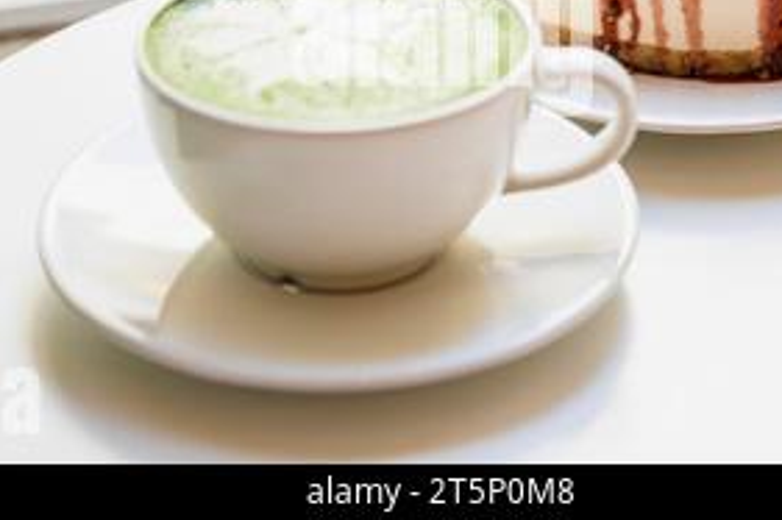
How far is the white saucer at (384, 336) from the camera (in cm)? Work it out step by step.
Edges: (38, 235), (617, 291)
Actual span ≈ 15.6 cm
Span in pixels = √((617 - 38)² + (291 - 235)²) = 582 px
Focal length ≈ 3030 px
Depth = focal length · actual span / span in pixels = 3030 · 15.6 / 582 = 81.2 cm
